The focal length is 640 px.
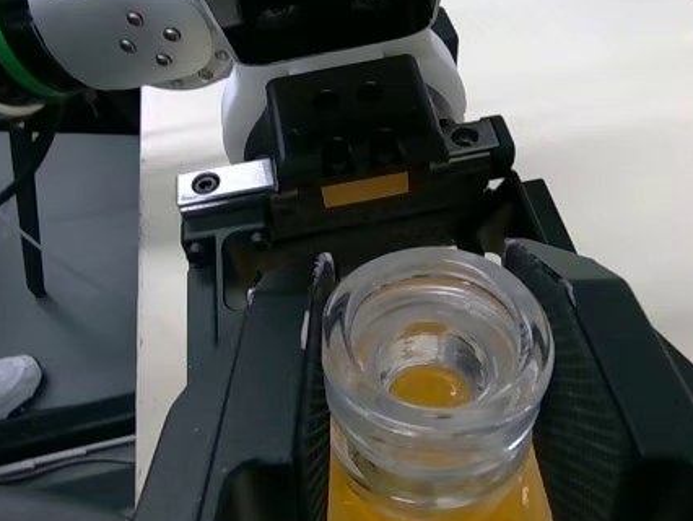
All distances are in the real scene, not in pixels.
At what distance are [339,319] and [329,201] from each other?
50 millimetres

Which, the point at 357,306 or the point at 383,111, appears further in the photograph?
the point at 383,111

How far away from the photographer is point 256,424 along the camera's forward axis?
6.2 cm

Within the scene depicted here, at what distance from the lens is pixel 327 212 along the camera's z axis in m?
0.133

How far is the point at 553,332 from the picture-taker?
0.256 ft

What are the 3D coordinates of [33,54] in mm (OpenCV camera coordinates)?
(-105, -69, 210)

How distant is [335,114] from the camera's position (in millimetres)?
127

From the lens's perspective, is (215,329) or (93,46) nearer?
(215,329)

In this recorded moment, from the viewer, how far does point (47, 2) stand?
0.192 m

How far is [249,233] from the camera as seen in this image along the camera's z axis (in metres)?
0.132

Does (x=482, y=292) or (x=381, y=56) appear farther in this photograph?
(x=381, y=56)

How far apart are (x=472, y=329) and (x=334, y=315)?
1.8 cm

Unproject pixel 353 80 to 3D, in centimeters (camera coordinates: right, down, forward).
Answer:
(0.1, -3.7, 13.0)

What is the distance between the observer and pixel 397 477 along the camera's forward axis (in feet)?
0.263

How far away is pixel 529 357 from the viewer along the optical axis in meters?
0.076

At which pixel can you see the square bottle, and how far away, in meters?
(440, 489), 0.080 meters

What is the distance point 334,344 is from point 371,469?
16 mm
